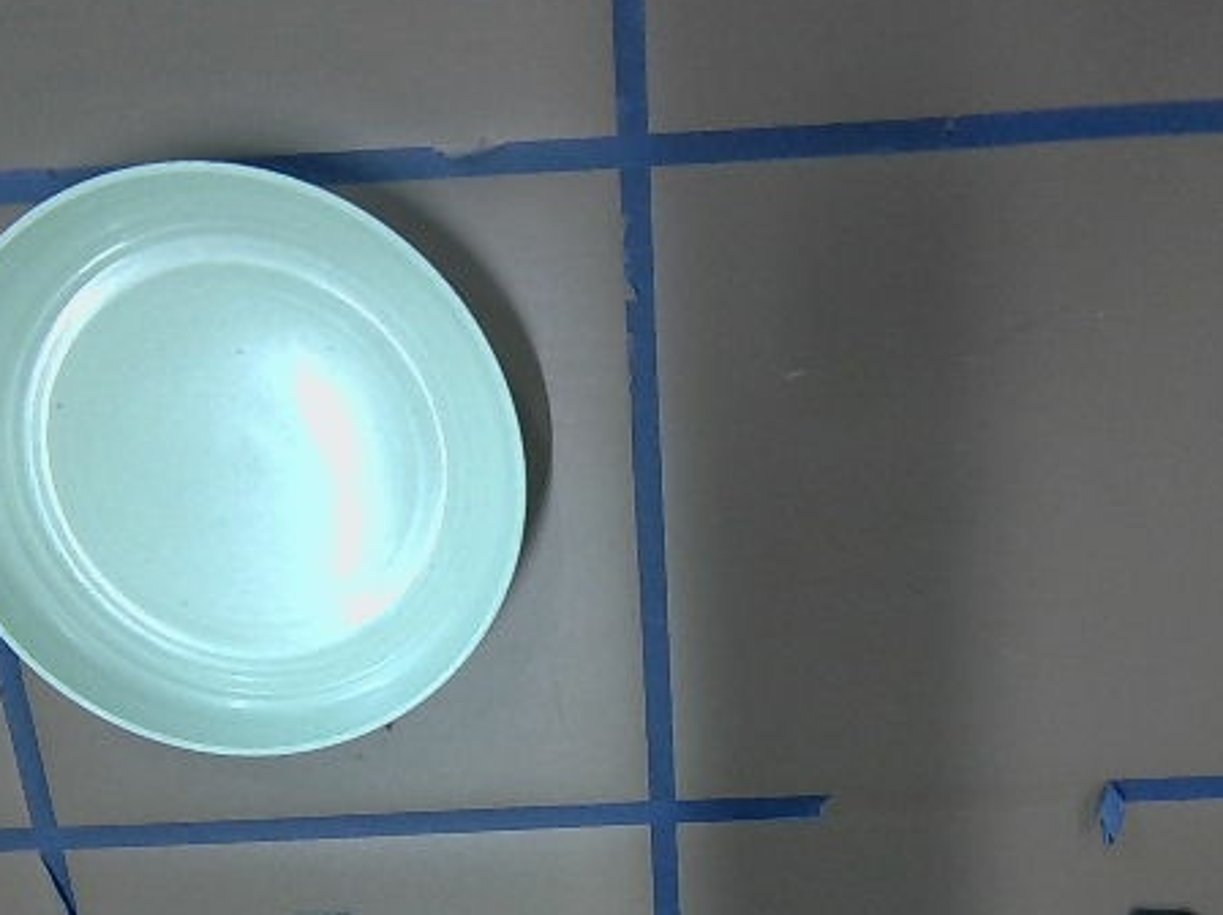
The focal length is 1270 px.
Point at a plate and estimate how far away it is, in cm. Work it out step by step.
Pixel: (221, 431)
Edge pixels: (2, 238), (443, 679)
Size in pixels = sqrt((443 - 2)**2 + (679 - 238)**2) = 624 px
Real size ~ 19.5 cm
Depth = focal length * real size / size in pixels = 1270 * 19.5 / 624 = 39.7 cm
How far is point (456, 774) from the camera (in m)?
0.479
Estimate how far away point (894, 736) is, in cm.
47.2
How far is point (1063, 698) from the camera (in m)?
0.466
